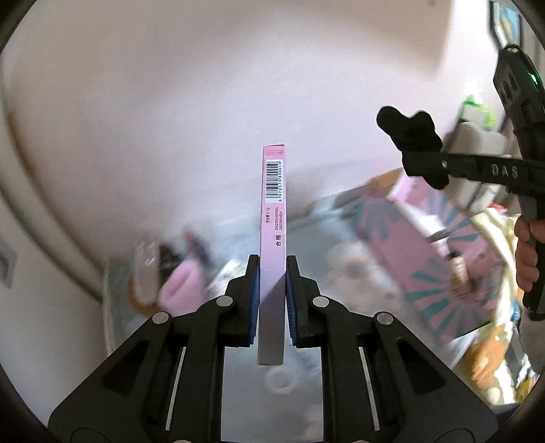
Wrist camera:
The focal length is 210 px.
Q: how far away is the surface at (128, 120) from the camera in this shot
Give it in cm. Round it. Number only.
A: 17
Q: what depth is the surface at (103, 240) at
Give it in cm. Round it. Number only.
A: 26
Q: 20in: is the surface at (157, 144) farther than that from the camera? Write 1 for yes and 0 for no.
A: 0
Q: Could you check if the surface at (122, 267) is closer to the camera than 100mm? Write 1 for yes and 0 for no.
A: 0
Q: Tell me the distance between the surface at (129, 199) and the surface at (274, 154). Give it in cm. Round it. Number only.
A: 22
